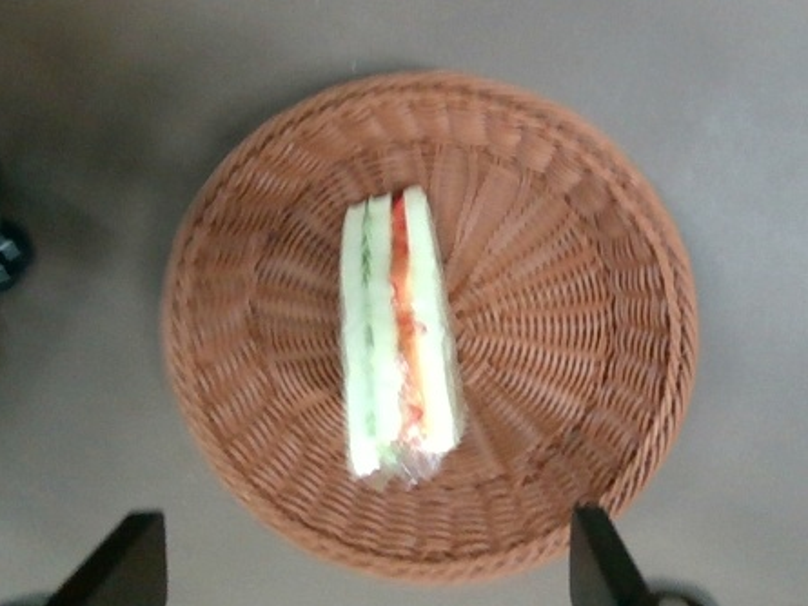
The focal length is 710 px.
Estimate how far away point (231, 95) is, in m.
0.42
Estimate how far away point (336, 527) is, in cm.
42.1
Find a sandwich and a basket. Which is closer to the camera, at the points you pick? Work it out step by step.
Sandwich: pixel (398, 338), depth: about 34.5 cm
Basket: pixel (592, 338), depth: about 42.6 cm
Compare the depths: 34.5 < 42.6
Closer: sandwich
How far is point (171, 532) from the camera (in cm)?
47.3
